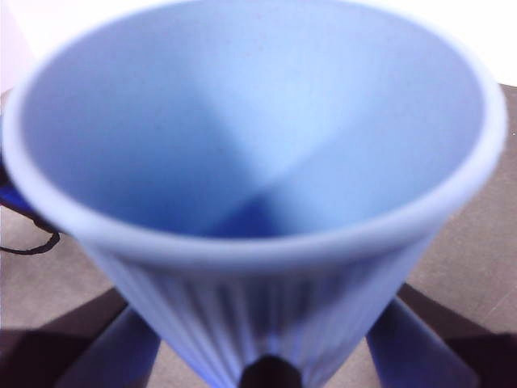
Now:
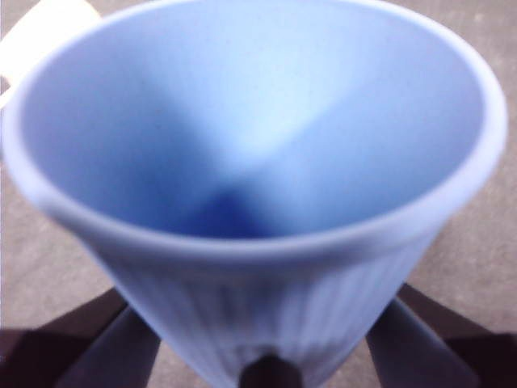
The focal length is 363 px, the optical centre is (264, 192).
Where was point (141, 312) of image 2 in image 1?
on the gripper
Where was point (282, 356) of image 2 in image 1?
on the gripper
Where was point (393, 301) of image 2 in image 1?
on the gripper
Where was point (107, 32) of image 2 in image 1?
moved
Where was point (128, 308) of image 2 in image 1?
on the gripper
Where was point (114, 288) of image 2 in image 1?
on the gripper
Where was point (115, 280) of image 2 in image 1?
on the gripper
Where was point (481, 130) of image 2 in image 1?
on the gripper
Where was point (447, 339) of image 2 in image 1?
on the gripper
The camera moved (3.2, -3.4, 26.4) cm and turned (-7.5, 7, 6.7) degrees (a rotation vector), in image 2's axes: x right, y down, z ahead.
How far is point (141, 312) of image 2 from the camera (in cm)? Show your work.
Same point in image 1: it moves with the camera, so can't triangulate
Depth by eye ≈ 7.0 cm
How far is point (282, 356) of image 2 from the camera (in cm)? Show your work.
Same point in image 1: it moves with the camera, so can't triangulate
Depth by eye ≈ 6.9 cm
